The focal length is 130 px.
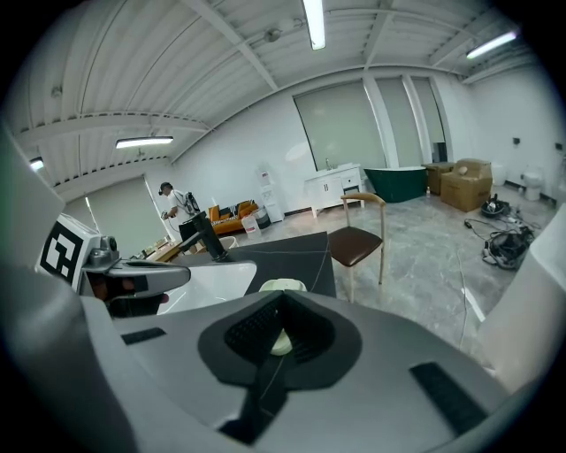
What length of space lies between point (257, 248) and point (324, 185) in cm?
201.9

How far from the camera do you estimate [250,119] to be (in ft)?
7.504

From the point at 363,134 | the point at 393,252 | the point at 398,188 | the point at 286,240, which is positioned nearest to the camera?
the point at 286,240

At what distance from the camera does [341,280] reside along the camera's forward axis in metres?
0.983

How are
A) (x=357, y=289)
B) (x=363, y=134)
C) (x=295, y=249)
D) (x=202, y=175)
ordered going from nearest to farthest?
(x=295, y=249) < (x=357, y=289) < (x=363, y=134) < (x=202, y=175)

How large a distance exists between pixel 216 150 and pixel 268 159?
1.353m

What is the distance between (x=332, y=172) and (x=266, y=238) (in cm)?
153.8

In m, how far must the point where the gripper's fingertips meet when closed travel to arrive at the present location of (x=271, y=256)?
0.250

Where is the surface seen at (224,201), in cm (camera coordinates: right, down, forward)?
(-155.3, -66.6, 321.9)

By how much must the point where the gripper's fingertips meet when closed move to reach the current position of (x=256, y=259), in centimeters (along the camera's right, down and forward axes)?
(-7.3, 3.7, 25.3)

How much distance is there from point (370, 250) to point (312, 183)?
173.3 centimetres

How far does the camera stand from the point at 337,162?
2372 mm

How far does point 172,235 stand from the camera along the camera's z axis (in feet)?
10.461

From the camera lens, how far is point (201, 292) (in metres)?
0.425

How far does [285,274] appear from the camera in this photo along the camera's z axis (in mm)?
270

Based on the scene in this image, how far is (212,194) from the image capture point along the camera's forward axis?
3.206m

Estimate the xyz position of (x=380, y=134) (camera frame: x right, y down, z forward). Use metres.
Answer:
(1.837, -1.768, 1.920)

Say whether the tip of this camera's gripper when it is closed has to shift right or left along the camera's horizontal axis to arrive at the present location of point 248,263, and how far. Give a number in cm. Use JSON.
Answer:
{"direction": "left", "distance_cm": 9.4}

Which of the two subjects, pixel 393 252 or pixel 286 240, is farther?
pixel 393 252

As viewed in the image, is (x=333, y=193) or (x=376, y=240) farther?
(x=333, y=193)

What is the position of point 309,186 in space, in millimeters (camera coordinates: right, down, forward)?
(415, -697, 2191)

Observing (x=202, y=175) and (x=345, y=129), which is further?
(x=202, y=175)

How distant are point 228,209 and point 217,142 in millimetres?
1638

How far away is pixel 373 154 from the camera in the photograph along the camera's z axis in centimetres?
213.0

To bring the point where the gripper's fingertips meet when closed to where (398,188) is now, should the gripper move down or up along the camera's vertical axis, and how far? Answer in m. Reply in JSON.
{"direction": "up", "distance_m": 0.675}

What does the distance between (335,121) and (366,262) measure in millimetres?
2534

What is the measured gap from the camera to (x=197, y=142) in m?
2.690
